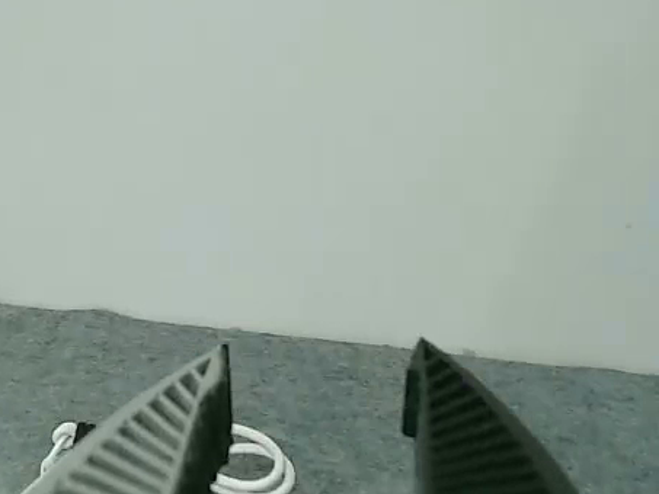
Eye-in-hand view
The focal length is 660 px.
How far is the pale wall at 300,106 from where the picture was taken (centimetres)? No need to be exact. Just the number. 54
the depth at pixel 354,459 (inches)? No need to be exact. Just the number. 19
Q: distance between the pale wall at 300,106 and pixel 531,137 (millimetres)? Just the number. 198
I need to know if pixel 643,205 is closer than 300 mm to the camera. nope
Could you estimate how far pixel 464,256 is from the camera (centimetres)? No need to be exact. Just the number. 61
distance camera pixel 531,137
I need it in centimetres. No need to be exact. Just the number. 57
